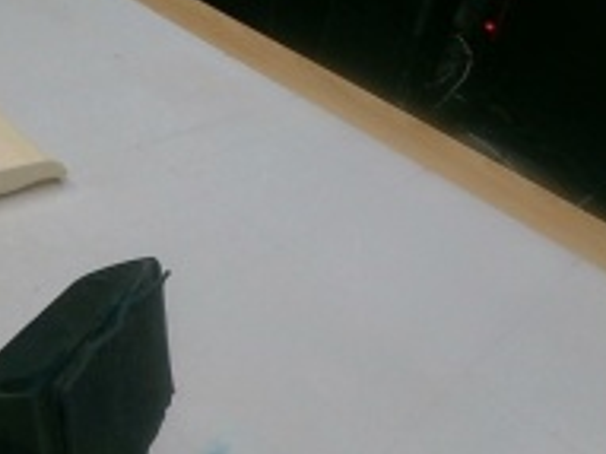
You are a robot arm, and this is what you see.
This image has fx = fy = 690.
From the lens, the surface at <201, 417> is about 275 millimetres away.
From the lens, the surface at <11, 246> is about 338 millimetres away.
From the lens, the surface at <277, 334> is about 321 millimetres away.
From the lens, the surface at <242, 309> is about 331 millimetres away.
